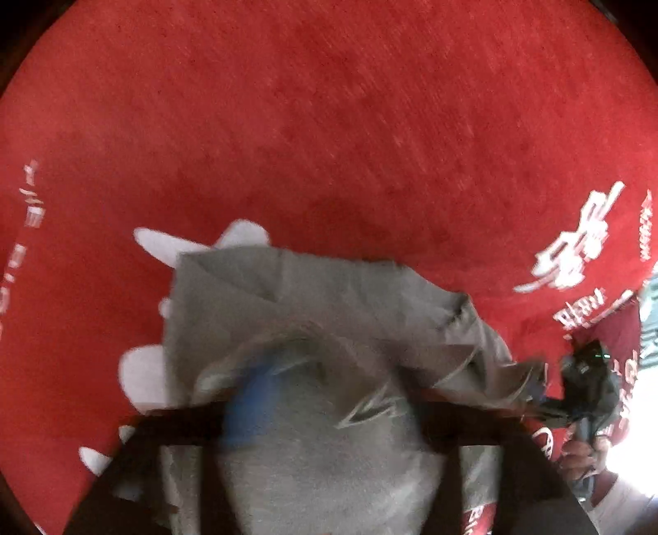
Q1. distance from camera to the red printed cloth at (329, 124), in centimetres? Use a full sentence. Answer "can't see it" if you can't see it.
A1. In this image, the depth of the red printed cloth at (329, 124) is roughly 12.2cm.

